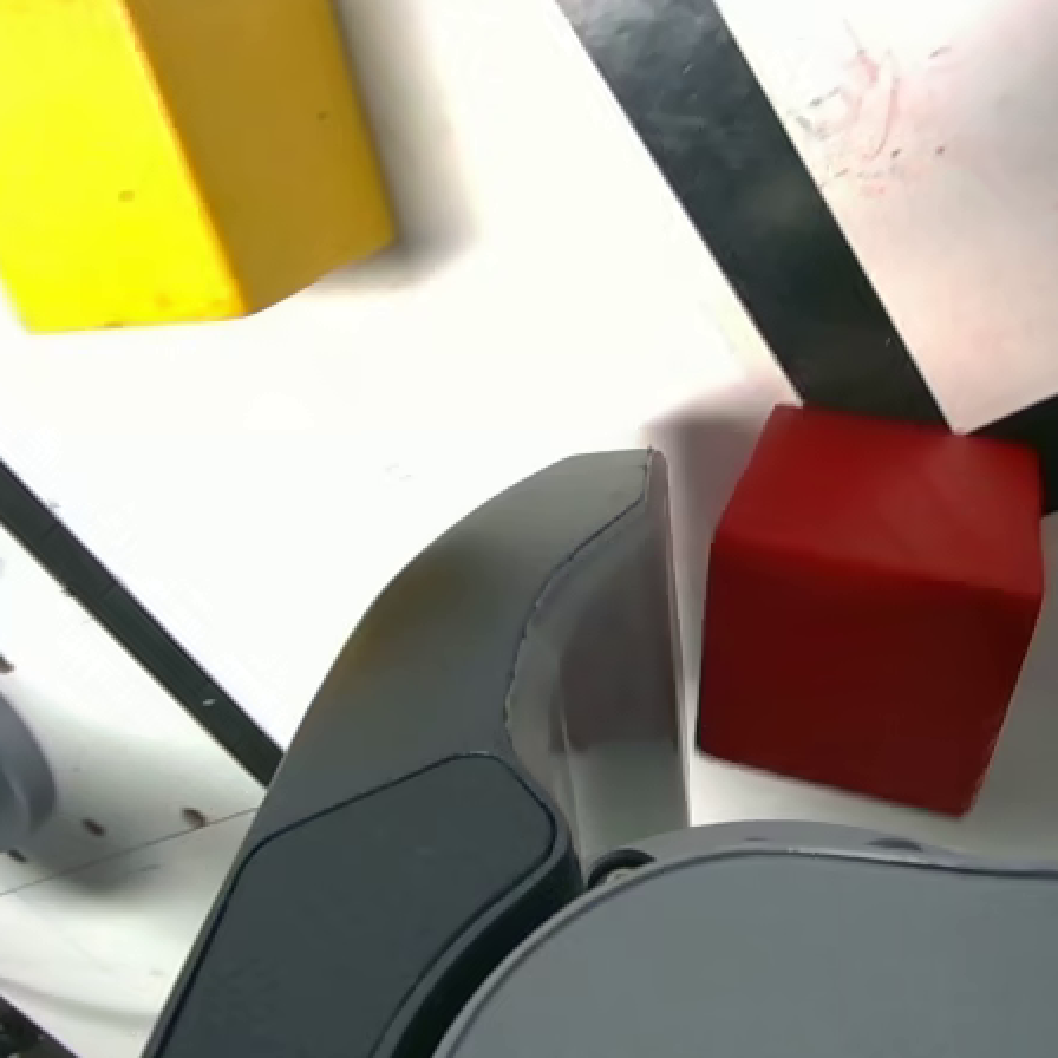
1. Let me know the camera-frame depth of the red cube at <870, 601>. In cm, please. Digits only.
10.7
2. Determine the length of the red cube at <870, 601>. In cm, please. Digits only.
5.4
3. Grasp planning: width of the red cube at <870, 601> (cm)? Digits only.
3.8
